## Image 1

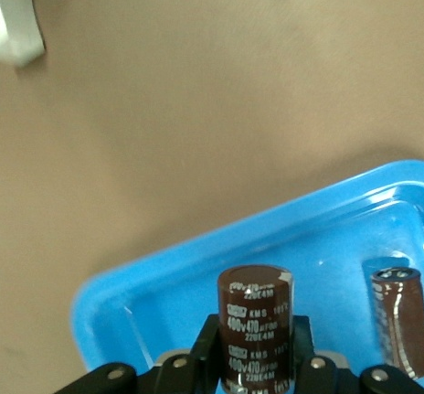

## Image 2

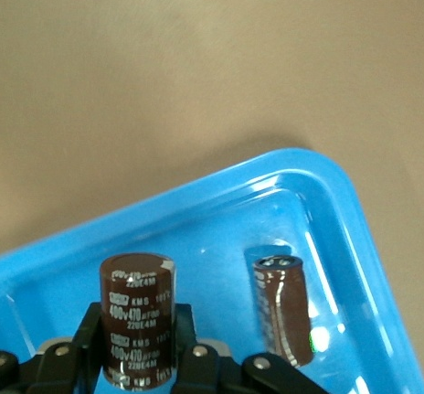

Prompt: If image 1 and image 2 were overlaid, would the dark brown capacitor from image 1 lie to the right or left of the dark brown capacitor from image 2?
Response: Right.

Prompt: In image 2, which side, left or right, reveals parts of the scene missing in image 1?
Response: Right.

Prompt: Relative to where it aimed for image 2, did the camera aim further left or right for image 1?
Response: Left.

